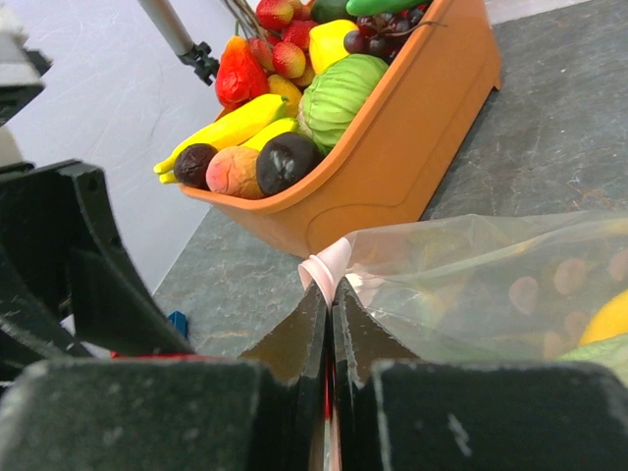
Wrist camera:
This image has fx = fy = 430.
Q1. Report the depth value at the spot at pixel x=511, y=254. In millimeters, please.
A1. That's 390 millimeters.

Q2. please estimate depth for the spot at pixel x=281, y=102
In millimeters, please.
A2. Approximately 430 millimeters.

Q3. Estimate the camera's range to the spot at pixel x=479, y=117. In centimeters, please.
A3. Somewhere near 50.5 centimeters.

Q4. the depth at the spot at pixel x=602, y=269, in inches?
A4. Maybe 13.4 inches.

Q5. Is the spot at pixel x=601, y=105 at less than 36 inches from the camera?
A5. yep

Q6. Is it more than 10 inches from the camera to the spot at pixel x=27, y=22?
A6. yep

